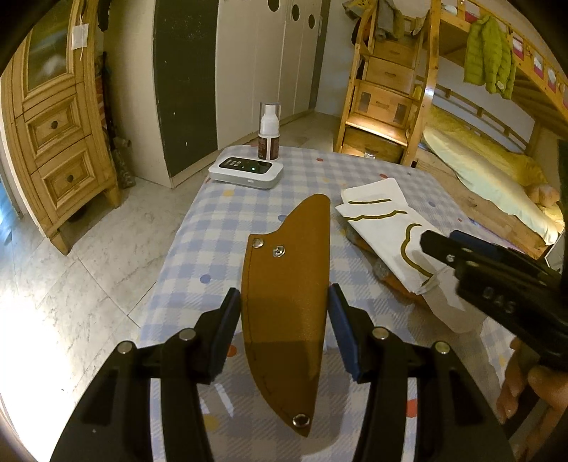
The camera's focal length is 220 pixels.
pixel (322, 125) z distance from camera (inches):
76
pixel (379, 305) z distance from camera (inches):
7
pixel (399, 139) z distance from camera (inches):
43
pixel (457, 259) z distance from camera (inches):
4
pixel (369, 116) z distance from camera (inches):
52
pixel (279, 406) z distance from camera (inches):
3
